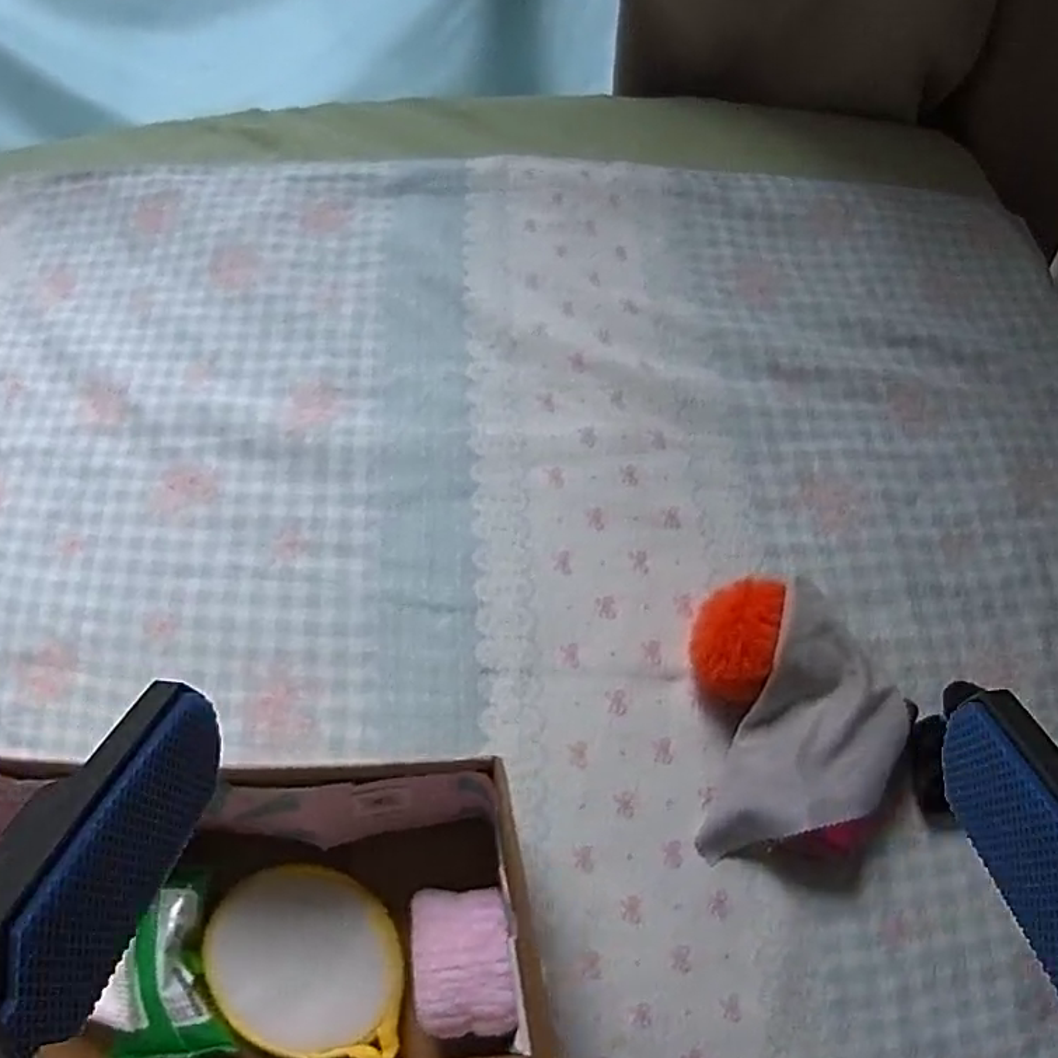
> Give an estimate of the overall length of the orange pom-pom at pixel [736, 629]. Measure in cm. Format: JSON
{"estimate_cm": 7.1}
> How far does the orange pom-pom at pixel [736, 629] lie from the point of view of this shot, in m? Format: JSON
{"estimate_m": 0.464}
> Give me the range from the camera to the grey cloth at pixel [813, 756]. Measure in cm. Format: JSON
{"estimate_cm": 43.4}
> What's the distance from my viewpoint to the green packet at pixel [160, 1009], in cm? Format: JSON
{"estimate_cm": 32.7}
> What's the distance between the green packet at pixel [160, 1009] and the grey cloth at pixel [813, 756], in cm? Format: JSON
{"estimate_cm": 37.1}
